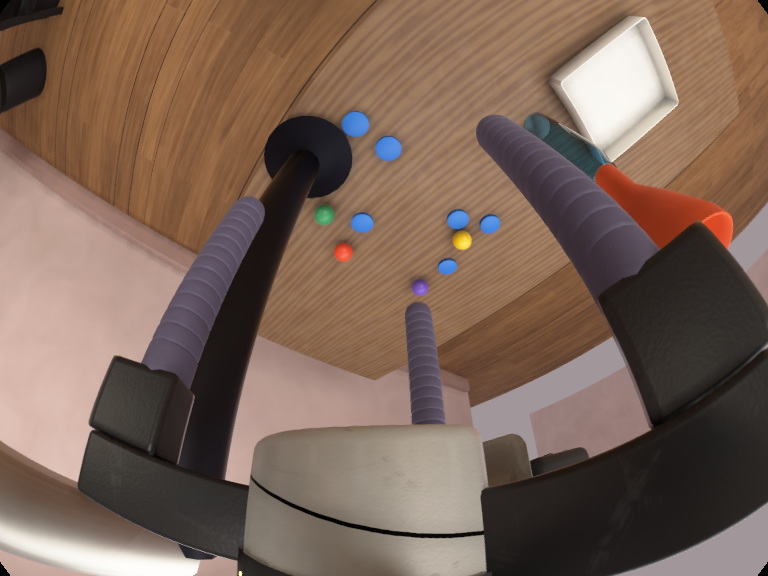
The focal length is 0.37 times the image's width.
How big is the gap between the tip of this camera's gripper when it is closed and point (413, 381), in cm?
8.2

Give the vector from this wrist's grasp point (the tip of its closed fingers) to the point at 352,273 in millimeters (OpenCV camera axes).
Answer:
(-74, -1, 520)

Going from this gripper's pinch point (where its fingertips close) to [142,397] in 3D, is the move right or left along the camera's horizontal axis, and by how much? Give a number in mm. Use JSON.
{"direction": "left", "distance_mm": 62}

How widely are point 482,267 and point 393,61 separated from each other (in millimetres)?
482

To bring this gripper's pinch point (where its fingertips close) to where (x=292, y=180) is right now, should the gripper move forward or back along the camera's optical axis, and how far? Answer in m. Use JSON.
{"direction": "forward", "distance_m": 0.195}

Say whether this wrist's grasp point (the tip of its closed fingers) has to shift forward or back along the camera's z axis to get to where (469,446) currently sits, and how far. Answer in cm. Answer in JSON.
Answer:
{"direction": "back", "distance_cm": 9.9}

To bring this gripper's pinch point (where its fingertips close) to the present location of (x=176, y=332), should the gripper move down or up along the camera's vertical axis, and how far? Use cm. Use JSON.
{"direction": "down", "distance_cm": 4.5}

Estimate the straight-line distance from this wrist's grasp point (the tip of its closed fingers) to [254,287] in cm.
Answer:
13.6

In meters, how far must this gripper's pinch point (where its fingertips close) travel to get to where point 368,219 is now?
0.42

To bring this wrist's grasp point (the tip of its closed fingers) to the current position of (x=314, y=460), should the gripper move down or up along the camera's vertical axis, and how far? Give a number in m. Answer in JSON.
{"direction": "down", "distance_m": 0.059}

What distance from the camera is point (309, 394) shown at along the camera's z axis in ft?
5.41

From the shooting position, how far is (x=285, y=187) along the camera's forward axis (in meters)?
0.32

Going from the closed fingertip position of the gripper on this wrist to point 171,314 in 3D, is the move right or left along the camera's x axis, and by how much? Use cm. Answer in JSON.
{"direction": "left", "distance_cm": 6.4}

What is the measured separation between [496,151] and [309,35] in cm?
119.1

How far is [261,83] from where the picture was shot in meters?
0.89

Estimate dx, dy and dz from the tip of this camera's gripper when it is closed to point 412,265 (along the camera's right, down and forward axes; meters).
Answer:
(0.064, -0.018, 0.505)

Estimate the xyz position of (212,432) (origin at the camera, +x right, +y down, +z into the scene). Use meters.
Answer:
(-0.103, 0.087, 0.134)

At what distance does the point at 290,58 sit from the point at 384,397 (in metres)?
2.15

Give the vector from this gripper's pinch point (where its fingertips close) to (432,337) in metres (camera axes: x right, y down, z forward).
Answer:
(0.027, 0.061, 0.021)

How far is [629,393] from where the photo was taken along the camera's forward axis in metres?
2.85
